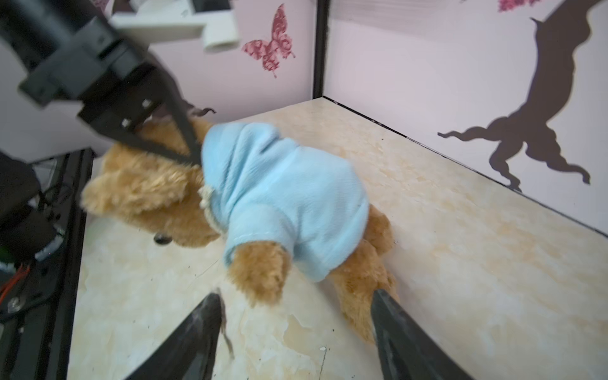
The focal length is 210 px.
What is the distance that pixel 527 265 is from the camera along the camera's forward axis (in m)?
0.31

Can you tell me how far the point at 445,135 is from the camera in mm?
534

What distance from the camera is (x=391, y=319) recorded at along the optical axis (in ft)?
0.25

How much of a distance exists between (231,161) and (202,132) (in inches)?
1.61

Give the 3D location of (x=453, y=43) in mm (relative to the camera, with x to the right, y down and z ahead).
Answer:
(351, -280, 469)

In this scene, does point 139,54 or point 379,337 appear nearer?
point 379,337

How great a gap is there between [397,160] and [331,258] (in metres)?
0.41

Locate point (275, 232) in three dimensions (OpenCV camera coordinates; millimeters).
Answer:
(-14, 33, 144)

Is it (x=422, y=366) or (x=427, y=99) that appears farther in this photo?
(x=427, y=99)

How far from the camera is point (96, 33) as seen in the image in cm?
12.5

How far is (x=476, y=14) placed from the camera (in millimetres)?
426

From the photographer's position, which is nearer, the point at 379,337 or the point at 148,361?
the point at 148,361

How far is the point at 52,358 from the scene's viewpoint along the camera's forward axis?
0.23m

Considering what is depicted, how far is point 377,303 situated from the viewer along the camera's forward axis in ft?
0.29

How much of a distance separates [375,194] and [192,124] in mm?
342

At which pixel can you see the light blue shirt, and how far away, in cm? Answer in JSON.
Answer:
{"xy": [279, 197], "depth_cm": 16.7}

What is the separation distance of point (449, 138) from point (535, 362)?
1.407ft

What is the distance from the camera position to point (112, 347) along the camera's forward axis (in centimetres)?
23.7
